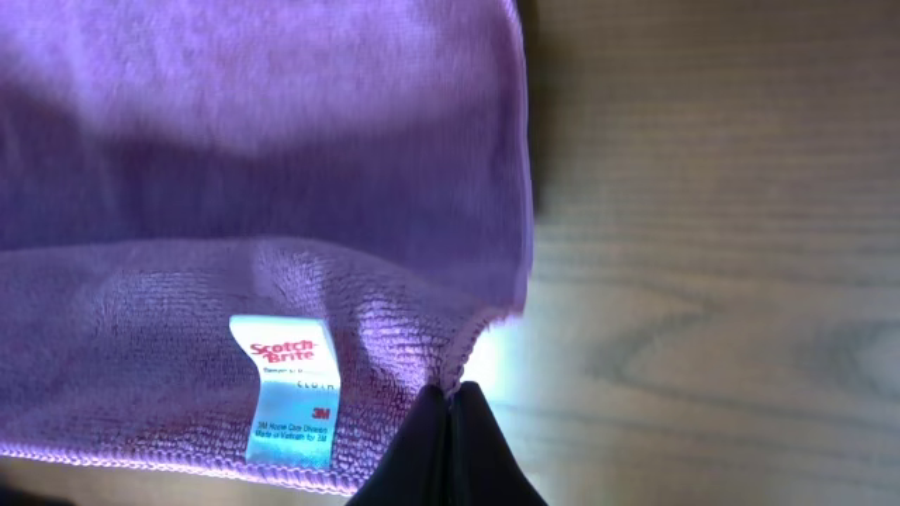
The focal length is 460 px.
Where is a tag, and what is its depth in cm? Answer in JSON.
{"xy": [288, 346], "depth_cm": 12.7}
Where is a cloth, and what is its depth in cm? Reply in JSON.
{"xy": [263, 156], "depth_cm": 20.8}
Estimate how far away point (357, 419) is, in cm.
12.0
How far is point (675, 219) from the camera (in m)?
0.192
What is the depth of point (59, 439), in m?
0.153
